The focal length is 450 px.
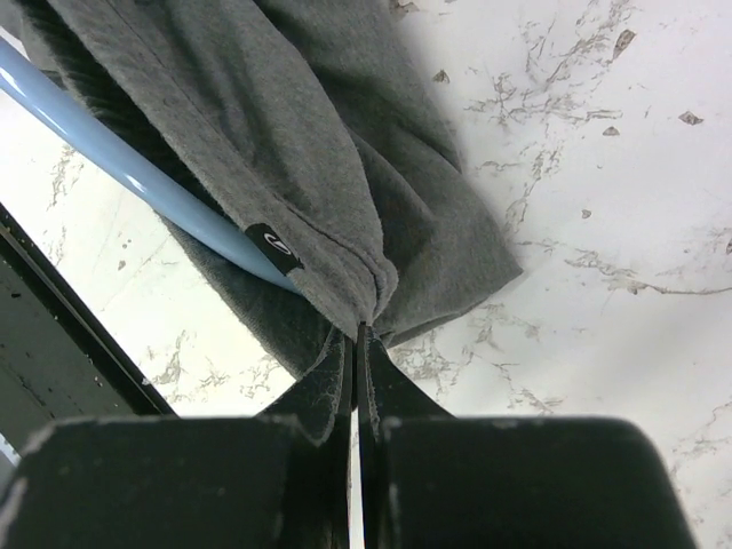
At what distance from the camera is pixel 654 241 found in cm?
25.7

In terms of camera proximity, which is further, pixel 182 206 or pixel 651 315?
pixel 651 315

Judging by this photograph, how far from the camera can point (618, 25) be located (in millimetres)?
246

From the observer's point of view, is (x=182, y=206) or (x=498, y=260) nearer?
(x=182, y=206)

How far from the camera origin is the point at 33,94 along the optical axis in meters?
0.12

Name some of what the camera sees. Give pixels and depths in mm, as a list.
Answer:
- shorts (287, 138): 183 mm

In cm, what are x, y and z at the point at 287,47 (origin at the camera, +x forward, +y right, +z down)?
(20.1, -3.4, -10.3)

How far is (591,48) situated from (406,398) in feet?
0.83

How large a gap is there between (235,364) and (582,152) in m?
0.27

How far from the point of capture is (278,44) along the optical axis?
198mm

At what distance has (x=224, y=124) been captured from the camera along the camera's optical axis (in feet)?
0.57

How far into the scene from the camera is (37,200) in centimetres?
33.9

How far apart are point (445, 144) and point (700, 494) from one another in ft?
0.86

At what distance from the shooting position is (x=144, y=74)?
148 mm

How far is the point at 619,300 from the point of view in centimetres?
26.5

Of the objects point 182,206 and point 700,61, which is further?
point 700,61

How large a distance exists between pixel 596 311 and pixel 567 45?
0.16 metres

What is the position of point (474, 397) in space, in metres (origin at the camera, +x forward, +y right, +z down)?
(0.291, 0.072, 0.079)
